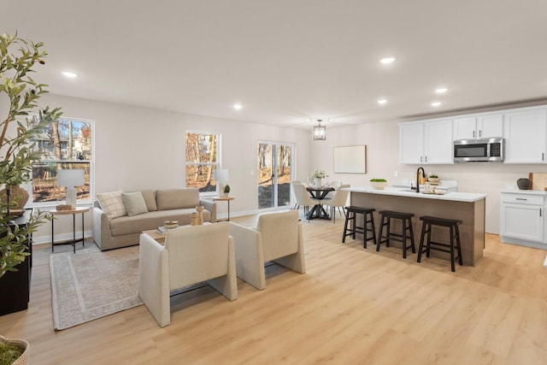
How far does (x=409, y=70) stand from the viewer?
11.7 feet

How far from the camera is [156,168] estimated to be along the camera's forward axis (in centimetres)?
594

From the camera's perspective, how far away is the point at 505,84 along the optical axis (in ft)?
13.4

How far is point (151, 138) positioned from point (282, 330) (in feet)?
15.8

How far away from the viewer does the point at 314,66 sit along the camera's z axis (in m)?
3.43

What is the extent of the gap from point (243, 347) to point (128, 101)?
4752mm

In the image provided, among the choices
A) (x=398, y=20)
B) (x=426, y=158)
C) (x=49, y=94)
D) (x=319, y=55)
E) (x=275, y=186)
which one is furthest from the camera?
(x=275, y=186)

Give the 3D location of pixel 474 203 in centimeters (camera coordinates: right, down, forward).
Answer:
(271, 28, 382)

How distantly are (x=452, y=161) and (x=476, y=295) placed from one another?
3.62m

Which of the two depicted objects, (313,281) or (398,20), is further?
(313,281)

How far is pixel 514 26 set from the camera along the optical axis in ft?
8.07

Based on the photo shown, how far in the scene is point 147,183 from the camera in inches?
229

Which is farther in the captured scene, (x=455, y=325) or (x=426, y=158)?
(x=426, y=158)

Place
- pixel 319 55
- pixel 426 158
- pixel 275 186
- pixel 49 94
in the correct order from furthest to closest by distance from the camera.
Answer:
pixel 275 186 → pixel 426 158 → pixel 49 94 → pixel 319 55

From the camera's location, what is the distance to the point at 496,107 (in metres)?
5.44

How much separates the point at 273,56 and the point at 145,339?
2.96 m

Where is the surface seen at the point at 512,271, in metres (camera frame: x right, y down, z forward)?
(3.04, 1.13, 3.62)

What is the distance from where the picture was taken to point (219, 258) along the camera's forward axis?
2.78 meters

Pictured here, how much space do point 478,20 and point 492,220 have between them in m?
4.63

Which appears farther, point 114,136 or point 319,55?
point 114,136

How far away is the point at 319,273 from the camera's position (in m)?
3.54

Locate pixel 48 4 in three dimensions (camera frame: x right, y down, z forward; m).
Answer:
(-1.73, -1.36, 2.18)

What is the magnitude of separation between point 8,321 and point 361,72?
4494 millimetres
